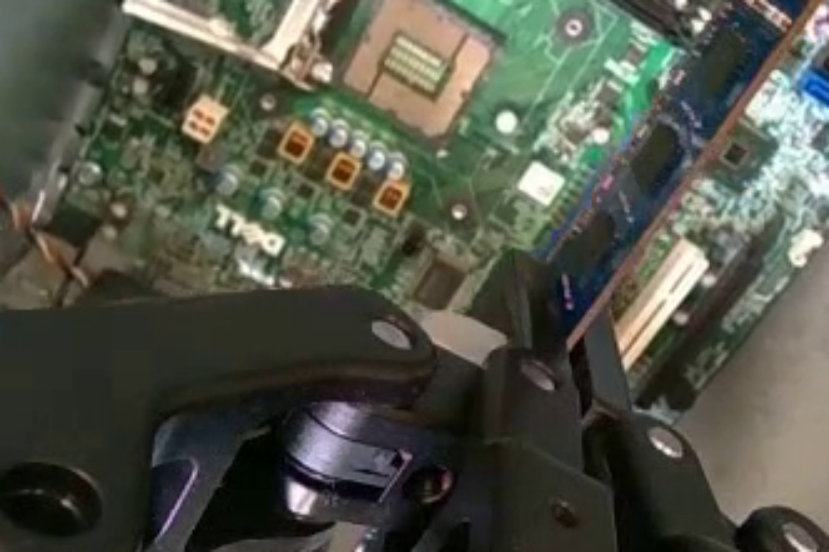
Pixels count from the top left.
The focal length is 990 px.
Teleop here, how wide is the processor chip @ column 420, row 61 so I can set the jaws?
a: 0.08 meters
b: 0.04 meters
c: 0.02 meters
b
